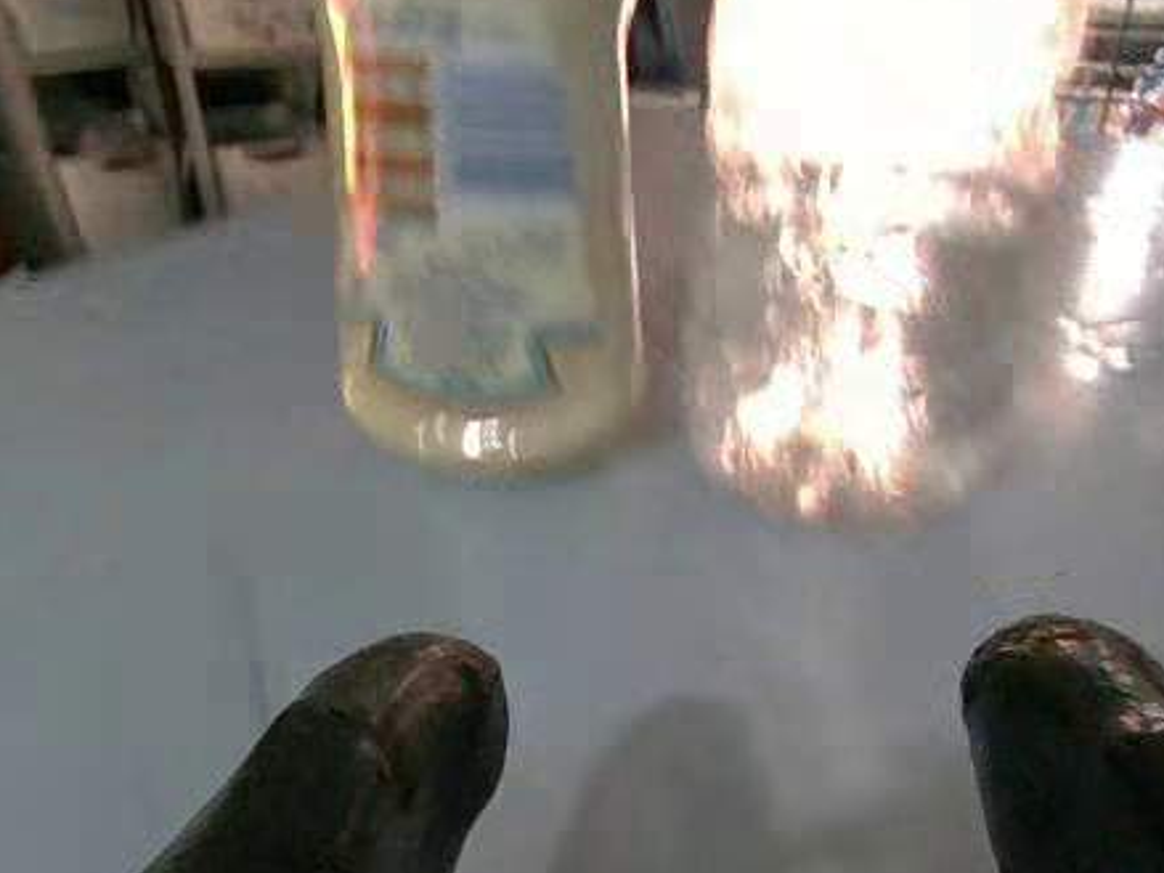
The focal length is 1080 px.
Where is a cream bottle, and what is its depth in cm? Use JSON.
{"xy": [486, 274], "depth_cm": 18.7}
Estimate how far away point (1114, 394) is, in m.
0.255
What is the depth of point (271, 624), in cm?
16.1
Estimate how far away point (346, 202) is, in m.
0.193
